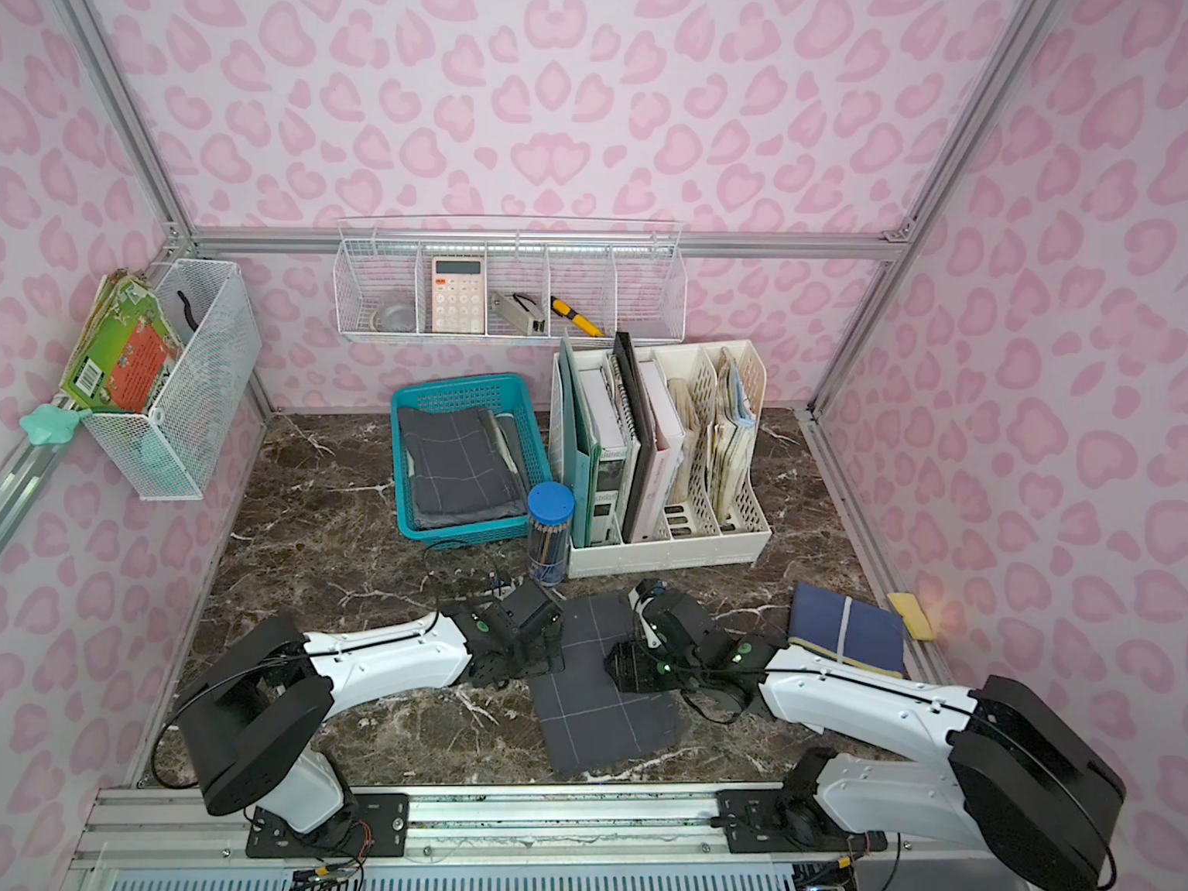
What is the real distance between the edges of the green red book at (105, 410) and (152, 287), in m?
0.170
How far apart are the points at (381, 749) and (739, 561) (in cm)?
64.3
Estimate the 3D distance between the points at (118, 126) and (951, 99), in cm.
117.8
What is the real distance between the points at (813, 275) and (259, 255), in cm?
98.3
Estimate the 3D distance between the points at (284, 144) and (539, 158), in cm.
38.3
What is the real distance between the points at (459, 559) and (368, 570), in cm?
15.6
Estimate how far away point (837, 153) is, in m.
0.884
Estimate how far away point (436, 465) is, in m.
1.065
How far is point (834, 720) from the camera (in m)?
0.542
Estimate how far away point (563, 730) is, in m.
0.815
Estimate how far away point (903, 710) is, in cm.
48.5
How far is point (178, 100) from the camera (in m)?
0.822
